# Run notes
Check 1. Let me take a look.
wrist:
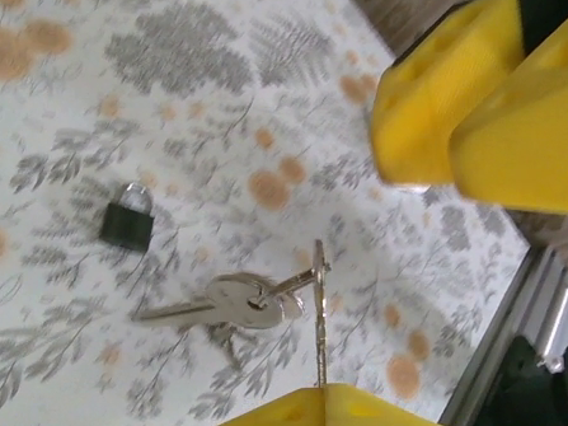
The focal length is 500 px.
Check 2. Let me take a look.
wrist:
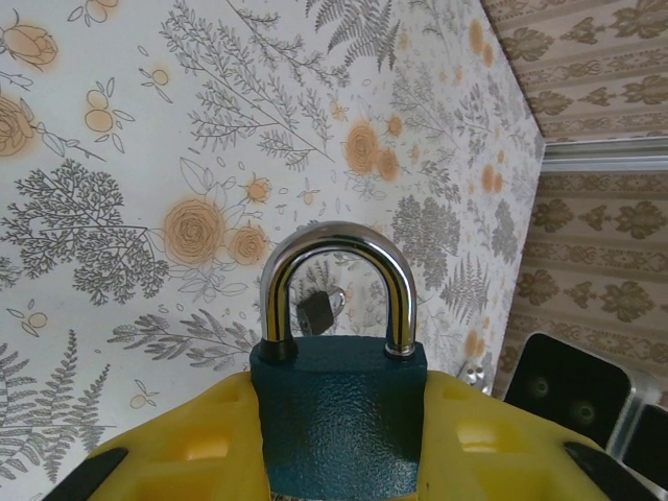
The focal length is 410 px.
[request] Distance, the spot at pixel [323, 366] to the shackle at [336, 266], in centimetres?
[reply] 26.9
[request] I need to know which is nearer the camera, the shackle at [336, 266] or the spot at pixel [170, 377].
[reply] spot at pixel [170, 377]
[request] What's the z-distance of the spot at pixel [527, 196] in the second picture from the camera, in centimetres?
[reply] 70.6
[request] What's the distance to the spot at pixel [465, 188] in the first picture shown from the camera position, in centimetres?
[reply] 9.6
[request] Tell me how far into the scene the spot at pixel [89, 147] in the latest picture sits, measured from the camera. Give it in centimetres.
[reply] 20.1
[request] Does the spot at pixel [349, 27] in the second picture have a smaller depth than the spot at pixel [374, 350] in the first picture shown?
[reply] Yes
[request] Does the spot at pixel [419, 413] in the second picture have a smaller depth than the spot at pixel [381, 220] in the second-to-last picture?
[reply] Yes
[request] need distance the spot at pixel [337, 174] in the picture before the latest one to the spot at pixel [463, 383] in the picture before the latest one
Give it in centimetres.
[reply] 23.9
